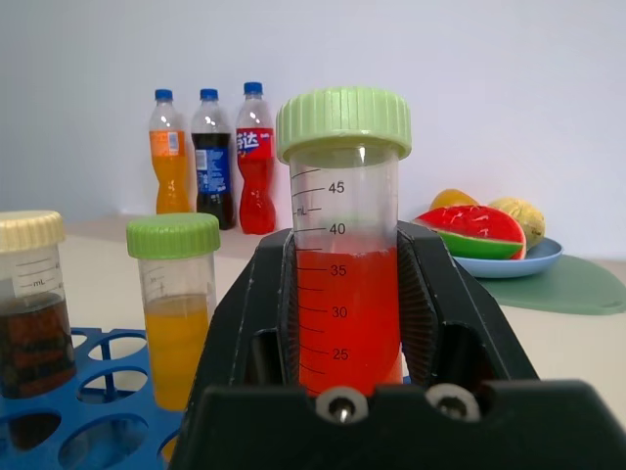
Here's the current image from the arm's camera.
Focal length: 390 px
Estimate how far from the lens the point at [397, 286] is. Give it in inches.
about 3.7 in

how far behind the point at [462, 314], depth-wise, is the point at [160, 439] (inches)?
about 3.0 in

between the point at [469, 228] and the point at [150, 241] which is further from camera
the point at [469, 228]

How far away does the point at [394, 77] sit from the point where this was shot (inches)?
about 23.0 in

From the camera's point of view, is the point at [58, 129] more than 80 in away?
no

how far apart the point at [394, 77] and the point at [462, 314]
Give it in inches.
about 23.0 in

